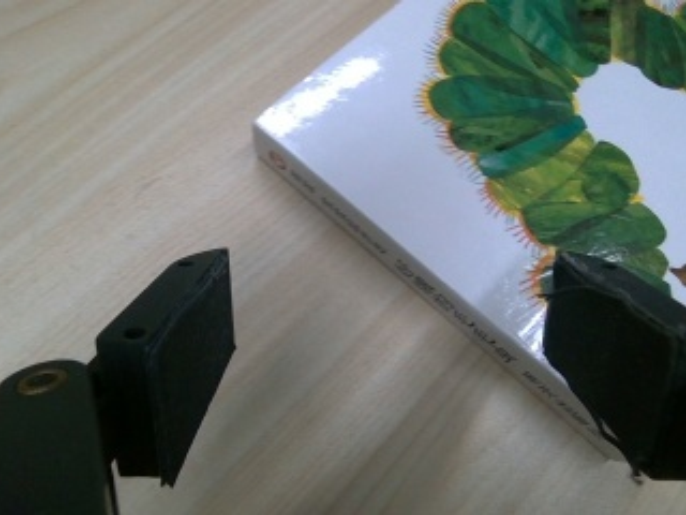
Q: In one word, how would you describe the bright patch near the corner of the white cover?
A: Glare
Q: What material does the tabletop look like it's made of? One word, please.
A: Wood
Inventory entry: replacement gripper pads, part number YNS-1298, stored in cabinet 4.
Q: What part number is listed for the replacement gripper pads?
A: The part number listed is YNS-1298.
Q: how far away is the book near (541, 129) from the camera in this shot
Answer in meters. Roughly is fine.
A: 0.13 m.
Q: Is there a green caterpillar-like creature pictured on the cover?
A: Yes, a green caterpillar is pictured on the white cover.
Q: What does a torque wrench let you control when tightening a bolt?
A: The tightening torque
